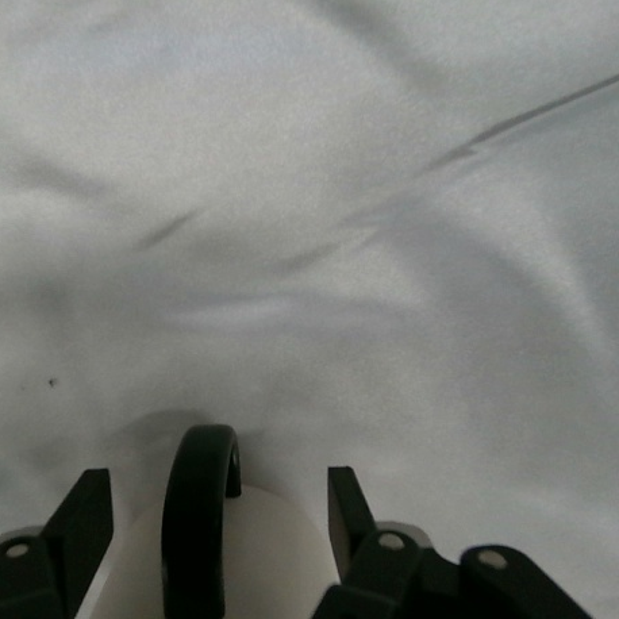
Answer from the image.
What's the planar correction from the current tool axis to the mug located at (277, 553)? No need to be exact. right 0.02 m and down 0.02 m
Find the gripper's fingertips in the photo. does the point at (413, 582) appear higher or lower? lower
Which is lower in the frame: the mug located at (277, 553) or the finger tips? the mug located at (277, 553)
